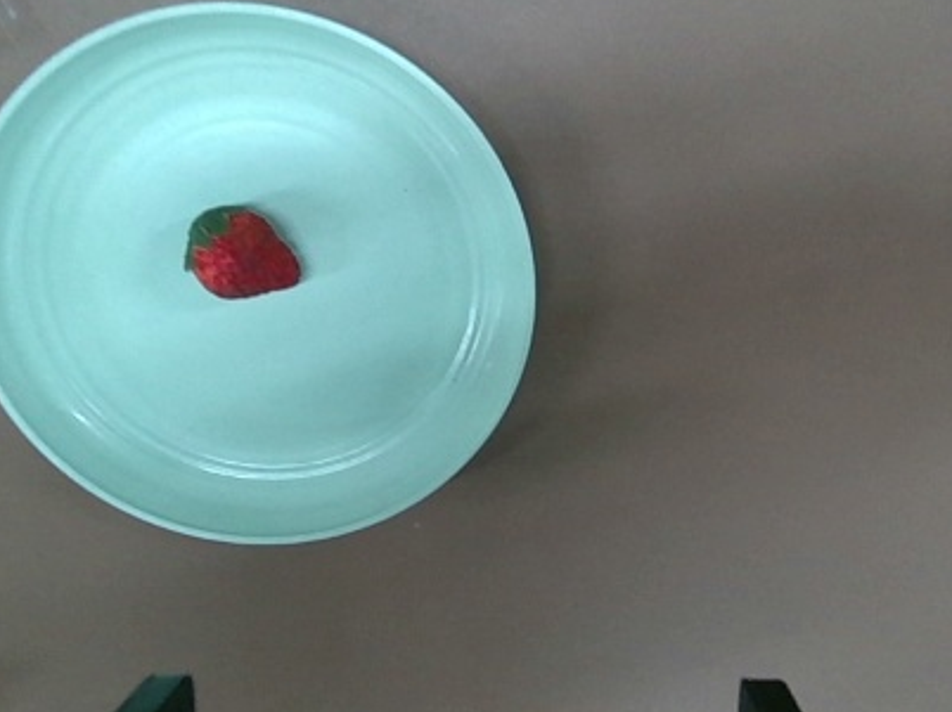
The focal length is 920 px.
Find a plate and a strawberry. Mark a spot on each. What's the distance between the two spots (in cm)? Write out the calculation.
Plate: pixel (301, 412), depth ≈ 36.0 cm
Strawberry: pixel (240, 256), depth ≈ 31.2 cm
Difference across the image ≈ 5.7 cm
Depth difference = 36.0 - 31.2 = 4.8 cm
Total distance = sqrt(difference across the image^2 + depth difference^2) = sqrt(5.7^2 + 4.8^2) = 7.5 cm
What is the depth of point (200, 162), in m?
0.326
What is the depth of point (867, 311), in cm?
37.9
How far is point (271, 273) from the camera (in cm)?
32.2
